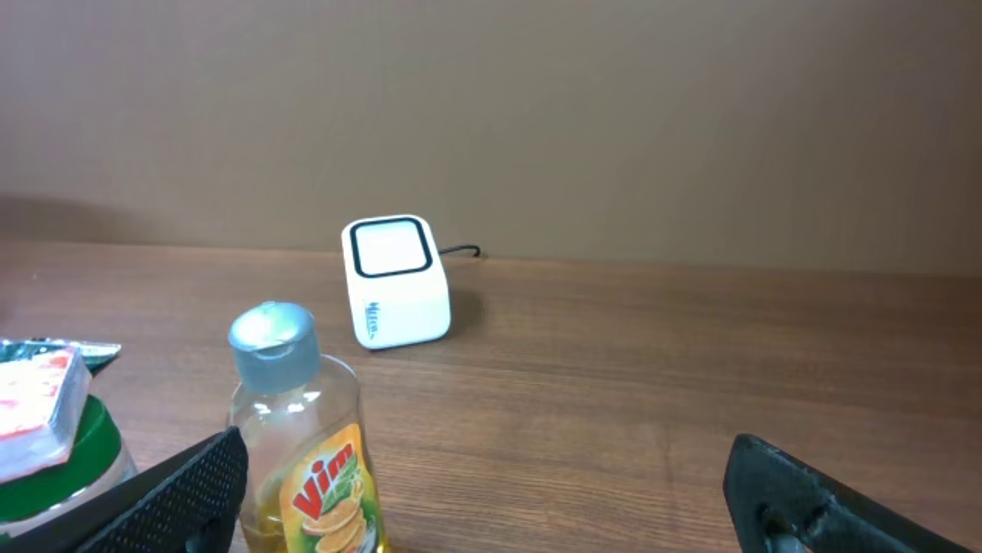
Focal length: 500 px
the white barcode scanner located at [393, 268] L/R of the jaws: Left.
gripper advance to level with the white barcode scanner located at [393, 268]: 35.3 centimetres.
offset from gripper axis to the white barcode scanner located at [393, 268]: Left by 8.9 centimetres, then down by 11.5 centimetres.
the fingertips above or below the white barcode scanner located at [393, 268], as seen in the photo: Below.
